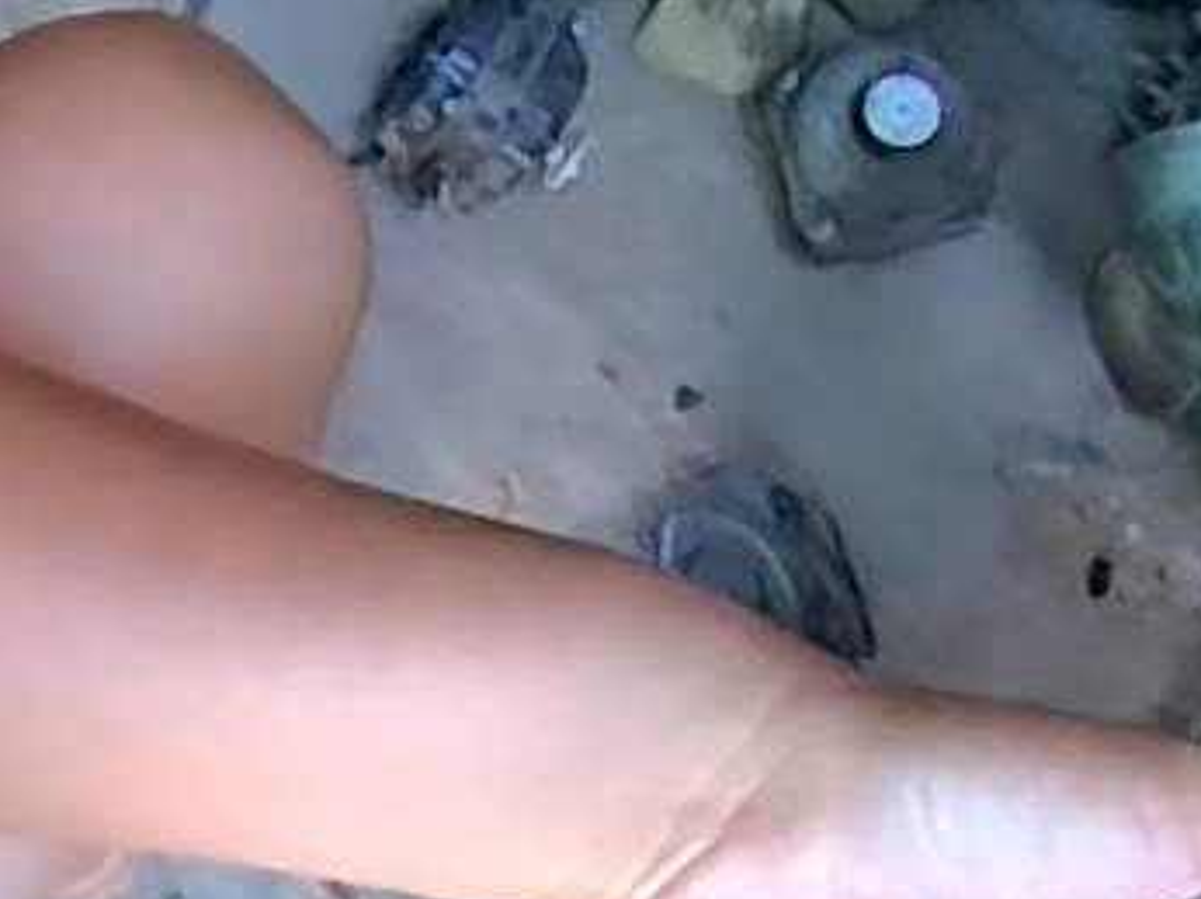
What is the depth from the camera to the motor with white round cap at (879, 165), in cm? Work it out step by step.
Opposite edges: (766, 148), (1000, 148)
Real size parallel to the image plane: about 9.9 cm
Apparent size = 1000 - 766 = 234 px
Focal length: about 2060 px
Distance = focal length * real size / apparent size = 2060 * 9.9 / 234 = 87.2 cm
